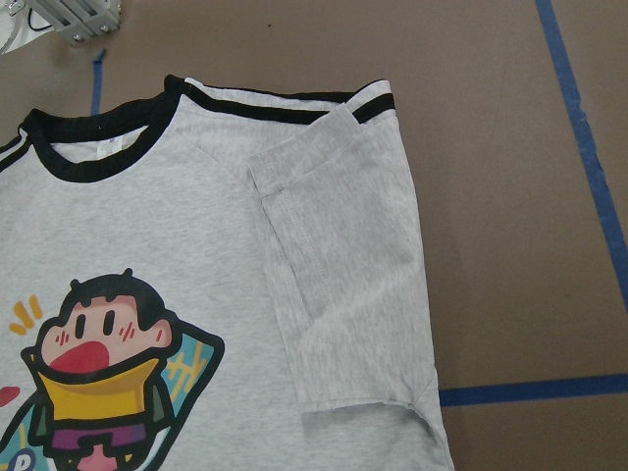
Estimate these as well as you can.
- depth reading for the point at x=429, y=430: 27 cm.
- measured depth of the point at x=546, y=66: 32 cm.
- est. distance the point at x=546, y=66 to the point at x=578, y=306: 17 cm.
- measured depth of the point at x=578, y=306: 27 cm.
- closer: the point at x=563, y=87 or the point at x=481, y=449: The point at x=481, y=449.
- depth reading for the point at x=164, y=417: 33 cm.
